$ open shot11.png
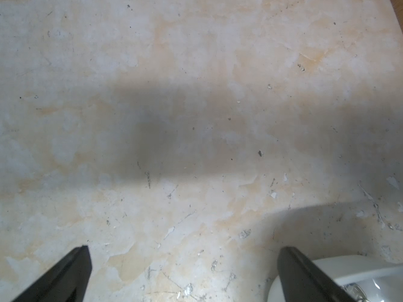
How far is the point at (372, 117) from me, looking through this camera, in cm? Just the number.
27.6
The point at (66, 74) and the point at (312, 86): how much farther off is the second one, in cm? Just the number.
5.5
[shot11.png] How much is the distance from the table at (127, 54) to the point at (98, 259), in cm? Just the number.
20.5
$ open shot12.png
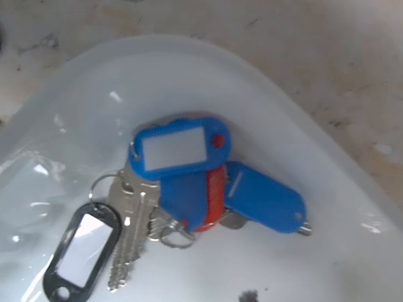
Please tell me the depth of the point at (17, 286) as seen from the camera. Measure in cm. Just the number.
18.2
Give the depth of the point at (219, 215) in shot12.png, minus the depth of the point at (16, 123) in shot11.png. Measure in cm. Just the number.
-3.5
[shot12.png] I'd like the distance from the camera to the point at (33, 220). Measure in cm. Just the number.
18.0
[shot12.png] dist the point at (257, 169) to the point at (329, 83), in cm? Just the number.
6.2
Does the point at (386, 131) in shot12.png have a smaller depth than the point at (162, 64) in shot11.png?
yes
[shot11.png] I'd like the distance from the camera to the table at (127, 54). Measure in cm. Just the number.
22.7
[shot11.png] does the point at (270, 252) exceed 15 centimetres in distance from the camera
yes
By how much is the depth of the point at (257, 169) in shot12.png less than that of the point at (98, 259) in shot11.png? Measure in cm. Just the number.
3.0
